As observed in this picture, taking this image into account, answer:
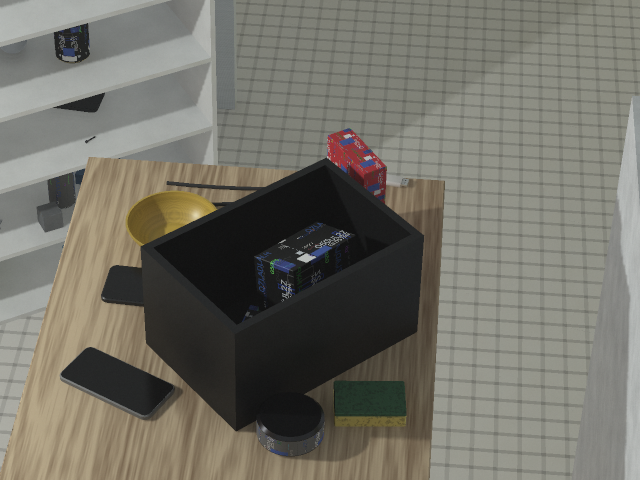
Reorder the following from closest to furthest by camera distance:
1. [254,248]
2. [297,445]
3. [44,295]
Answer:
[297,445] < [254,248] < [44,295]

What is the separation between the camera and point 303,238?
245.0cm

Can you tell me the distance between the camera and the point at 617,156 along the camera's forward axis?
425.9cm

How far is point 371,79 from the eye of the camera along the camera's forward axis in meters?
4.461

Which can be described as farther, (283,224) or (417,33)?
(417,33)

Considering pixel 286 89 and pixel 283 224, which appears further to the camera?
pixel 286 89

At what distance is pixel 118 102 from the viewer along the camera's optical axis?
3.811 m

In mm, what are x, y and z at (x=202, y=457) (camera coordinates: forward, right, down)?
(2357, -146, 270)

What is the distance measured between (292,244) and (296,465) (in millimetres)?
287

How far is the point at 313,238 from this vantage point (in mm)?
2448

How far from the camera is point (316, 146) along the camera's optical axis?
426.5cm

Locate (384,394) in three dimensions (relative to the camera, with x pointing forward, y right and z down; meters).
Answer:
(2.410, 0.082, 0.196)

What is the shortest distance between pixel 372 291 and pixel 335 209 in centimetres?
18.0

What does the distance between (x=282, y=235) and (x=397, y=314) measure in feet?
0.643

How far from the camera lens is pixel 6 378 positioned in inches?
145.48

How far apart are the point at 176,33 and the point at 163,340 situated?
4.472 feet

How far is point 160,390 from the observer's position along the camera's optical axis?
95.73 inches
